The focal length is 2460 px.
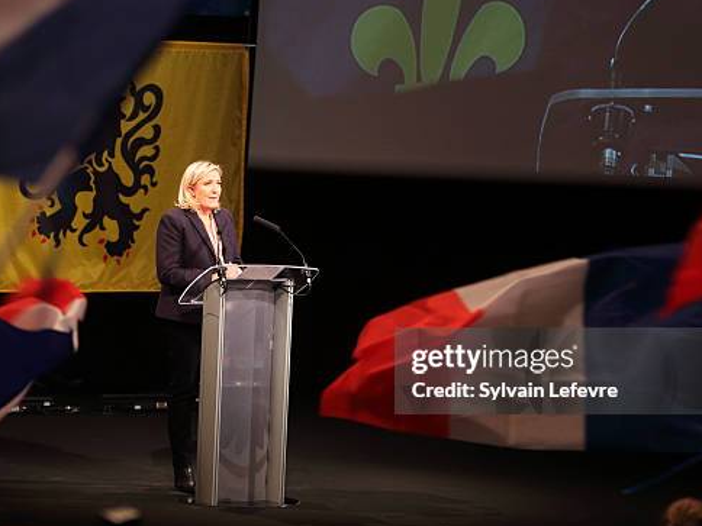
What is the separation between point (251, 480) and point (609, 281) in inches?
221

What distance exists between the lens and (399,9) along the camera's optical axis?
48.0 ft

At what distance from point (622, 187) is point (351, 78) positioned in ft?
7.67

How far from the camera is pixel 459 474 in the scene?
542 inches

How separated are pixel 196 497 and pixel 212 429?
0.44m

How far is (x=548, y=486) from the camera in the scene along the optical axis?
1330cm

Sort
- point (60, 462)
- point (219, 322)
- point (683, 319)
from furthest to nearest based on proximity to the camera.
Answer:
point (60, 462)
point (219, 322)
point (683, 319)

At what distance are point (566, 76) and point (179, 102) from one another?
2948 mm

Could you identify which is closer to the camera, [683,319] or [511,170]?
[683,319]

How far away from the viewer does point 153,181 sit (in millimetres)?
16202

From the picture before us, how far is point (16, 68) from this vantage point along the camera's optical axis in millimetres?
4305

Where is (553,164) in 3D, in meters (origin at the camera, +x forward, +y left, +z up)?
(14.42, -1.18, 0.58)

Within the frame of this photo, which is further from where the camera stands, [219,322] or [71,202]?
[71,202]

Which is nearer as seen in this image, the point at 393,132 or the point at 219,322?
the point at 219,322

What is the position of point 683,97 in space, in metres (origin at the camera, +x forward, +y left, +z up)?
(14.26, -1.92, 0.96)

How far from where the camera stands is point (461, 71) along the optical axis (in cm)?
1469

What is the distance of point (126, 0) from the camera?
440 centimetres

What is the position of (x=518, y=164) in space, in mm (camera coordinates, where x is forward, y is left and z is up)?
(14656, -996, 587)

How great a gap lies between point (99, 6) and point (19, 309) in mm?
1133

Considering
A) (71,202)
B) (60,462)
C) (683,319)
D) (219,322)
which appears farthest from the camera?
(71,202)

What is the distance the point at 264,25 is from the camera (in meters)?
14.9

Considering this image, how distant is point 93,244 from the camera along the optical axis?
53.1ft

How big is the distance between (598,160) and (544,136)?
396mm
